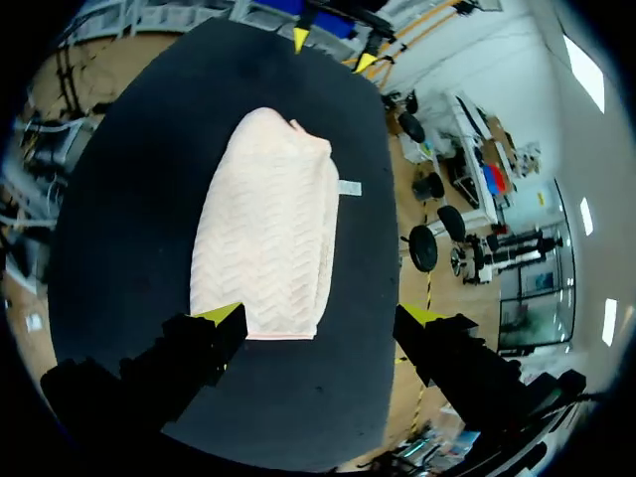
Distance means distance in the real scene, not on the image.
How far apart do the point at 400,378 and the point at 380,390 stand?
4.421ft

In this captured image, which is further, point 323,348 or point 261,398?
point 323,348

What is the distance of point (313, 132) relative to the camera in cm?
40.5

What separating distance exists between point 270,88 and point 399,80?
215.3cm

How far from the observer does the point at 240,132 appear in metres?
0.28

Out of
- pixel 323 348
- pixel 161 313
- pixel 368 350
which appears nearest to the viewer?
pixel 161 313

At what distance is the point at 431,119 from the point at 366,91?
215.3 centimetres

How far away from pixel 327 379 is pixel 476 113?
2414 mm

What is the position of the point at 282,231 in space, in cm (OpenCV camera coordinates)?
(-5.8, -0.8, 29.9)

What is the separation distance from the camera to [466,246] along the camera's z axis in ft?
7.38

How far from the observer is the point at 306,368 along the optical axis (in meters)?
0.29

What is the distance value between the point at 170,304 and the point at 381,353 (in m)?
0.39

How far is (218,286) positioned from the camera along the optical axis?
225 mm

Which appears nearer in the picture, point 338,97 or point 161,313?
point 161,313

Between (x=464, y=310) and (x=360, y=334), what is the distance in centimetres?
249.5

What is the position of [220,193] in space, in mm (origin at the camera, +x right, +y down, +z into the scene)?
(-140, -59, 256)

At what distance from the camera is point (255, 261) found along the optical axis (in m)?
0.26

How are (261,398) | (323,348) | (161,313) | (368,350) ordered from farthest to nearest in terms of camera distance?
(368,350)
(323,348)
(261,398)
(161,313)

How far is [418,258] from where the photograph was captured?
1128 millimetres

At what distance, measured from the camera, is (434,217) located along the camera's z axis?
1.96 meters

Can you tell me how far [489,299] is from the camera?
8.736 feet

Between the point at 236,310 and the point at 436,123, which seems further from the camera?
the point at 436,123

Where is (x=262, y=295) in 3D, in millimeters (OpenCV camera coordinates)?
(-78, 77, 257)
